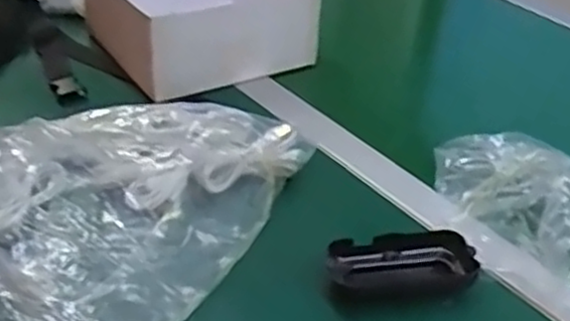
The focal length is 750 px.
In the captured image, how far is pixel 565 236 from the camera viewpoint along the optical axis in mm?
517

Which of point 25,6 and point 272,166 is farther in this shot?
point 25,6

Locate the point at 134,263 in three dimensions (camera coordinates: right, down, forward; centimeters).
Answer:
(-11.1, 7.6, 55.1)

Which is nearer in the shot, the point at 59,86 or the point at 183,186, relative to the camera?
the point at 183,186

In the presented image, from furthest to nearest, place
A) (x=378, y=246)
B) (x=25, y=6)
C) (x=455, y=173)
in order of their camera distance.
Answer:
(x=25, y=6), (x=455, y=173), (x=378, y=246)

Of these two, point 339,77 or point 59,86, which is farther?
point 339,77

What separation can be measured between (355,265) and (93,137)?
0.730 feet

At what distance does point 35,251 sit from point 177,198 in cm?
19.3

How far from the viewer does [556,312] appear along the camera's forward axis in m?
0.548

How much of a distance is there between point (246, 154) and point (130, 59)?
24.0 centimetres

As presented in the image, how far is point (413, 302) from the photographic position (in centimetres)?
56.5

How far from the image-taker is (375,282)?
555 mm

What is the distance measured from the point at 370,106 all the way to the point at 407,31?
0.881 ft

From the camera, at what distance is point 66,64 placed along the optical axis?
0.810 meters

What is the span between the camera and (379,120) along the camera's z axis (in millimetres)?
2435

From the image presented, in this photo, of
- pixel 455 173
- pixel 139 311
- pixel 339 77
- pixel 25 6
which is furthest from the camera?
pixel 339 77

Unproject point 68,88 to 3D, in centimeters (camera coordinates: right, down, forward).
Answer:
(-22.4, -7.4, 77.7)

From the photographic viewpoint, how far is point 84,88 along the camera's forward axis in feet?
2.582

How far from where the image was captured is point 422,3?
7.870 feet

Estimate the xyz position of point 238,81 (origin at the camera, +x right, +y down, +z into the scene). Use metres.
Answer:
(-0.049, -0.083, 0.800)

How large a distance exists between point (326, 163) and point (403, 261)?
0.484ft

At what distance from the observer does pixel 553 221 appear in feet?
1.725

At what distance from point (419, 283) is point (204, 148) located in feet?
0.683
